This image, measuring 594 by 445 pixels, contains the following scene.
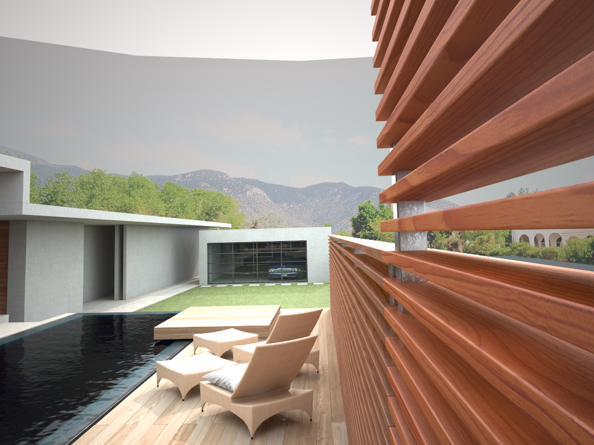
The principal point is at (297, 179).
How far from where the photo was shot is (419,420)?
108 centimetres

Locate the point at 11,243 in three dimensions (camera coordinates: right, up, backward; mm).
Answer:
(-7520, -1678, -13521)

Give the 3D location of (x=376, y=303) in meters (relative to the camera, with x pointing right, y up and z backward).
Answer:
(0.27, -0.42, -1.75)

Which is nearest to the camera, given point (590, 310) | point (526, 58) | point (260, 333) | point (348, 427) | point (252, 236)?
point (590, 310)

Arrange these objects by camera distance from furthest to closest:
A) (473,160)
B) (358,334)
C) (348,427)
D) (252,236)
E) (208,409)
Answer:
(252,236) → (208,409) → (348,427) → (358,334) → (473,160)

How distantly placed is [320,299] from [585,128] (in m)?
19.0

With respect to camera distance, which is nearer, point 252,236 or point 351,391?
point 351,391

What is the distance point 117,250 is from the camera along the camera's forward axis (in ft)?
67.1

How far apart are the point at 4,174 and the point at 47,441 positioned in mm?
7811

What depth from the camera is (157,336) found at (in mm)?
8848

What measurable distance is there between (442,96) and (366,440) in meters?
2.20

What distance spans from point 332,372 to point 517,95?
6477mm

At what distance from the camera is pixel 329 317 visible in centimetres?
1093

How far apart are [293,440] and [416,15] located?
14.2 ft

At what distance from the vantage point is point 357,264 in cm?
259

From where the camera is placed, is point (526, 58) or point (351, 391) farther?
point (351, 391)

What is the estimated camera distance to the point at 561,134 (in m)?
0.47

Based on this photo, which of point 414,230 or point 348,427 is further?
point 348,427

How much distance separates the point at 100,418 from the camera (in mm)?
5208

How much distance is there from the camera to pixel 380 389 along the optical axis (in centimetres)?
186

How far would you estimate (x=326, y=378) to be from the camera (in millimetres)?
6361

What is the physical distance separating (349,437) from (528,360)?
4150mm

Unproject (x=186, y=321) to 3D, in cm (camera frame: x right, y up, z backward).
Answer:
(-203, -261, -944)
